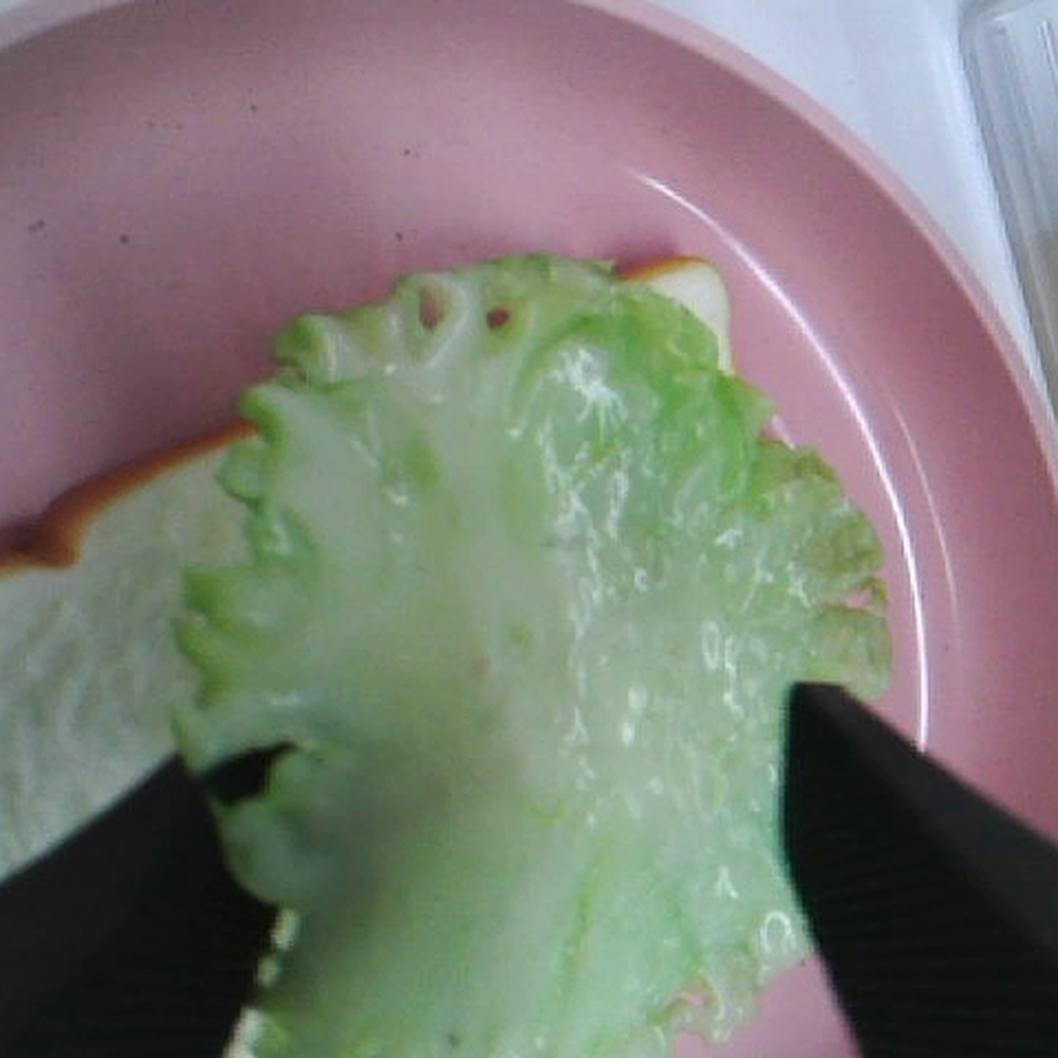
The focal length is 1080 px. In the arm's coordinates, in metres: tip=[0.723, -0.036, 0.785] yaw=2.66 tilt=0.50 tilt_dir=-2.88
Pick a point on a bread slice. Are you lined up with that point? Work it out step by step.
Bread slice: at (23, 677)
Going straight down, the gripper lands at: (461, 712)
Error right in the picture ≈ -0.052 m
Error up in the picture ≈ 0.008 m
Picture right, in the arm's axes = (cos(yaw), sin(yaw)) = (cos(2.66), sin(2.66)) = (-0.886, 0.463)
Picture up, in the arm's axes = (-sin(yaw), cos(yaw)) = (-0.463, -0.886)
Move = error right × picture right + error up × picture up = -0.052 × (-0.886, 0.463) + 0.008 × (-0.463, -0.886) = (0.042, -0.031) m
New position = tip + move = (0.723, -0.036) + (0.042, -0.031) = (0.765, -0.067) m
Distance to move = √(0.042² + (-0.031)²) = 0.052 m
Lined up (within 0.02 m)? 0.052 ≥ 0.02, so no
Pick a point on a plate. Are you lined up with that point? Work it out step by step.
Plate: at (95, 199)
Going straight down, the gripper lands at: (461, 712)
Error right in the picture ≈ -0.045 m
Error up in the picture ≈ 0.066 m
Picture right, in the arm's axes = (cos(yaw), sin(yaw)) = (cos(2.66), sin(2.66)) = (-0.886, 0.463)
Picture up, in the arm's axes = (-sin(yaw), cos(yaw)) = (-0.463, -0.886)
Move = error right × picture right + error up × picture up = -0.045 × (-0.886, 0.463) + 0.066 × (-0.463, -0.886) = (0.009, -0.079) m
New position = tip + move = (0.723, -0.036) + (0.009, -0.079) = (0.732, -0.115) m
Distance to move = √(0.009² + (-0.079)²) = 0.080 m
Lined up (within 0.02 m)? 0.080 ≥ 0.02, so no
